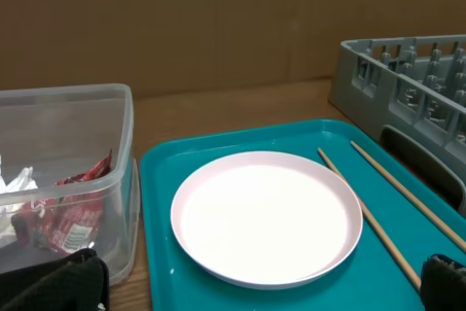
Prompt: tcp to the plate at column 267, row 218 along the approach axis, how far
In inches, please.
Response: 8.0in

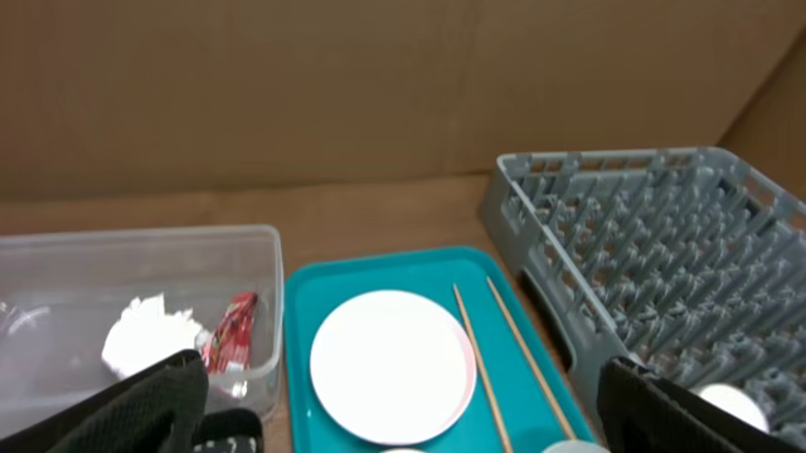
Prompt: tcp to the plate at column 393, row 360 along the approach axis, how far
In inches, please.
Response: 11.4in

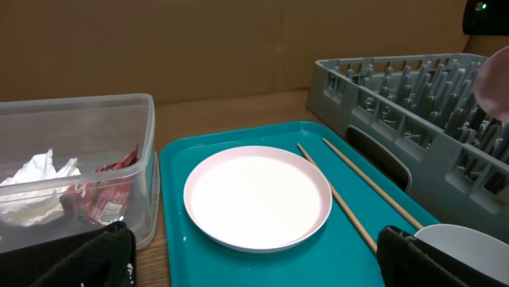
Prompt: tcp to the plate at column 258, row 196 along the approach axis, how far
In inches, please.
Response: 8.1in

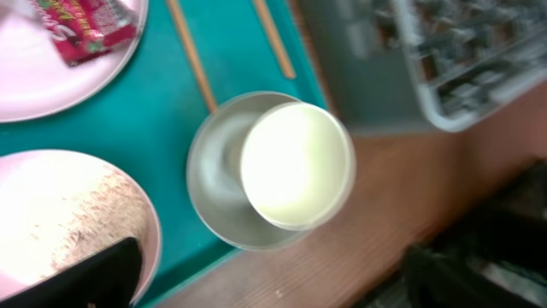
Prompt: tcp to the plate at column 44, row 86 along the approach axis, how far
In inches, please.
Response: 4.8in

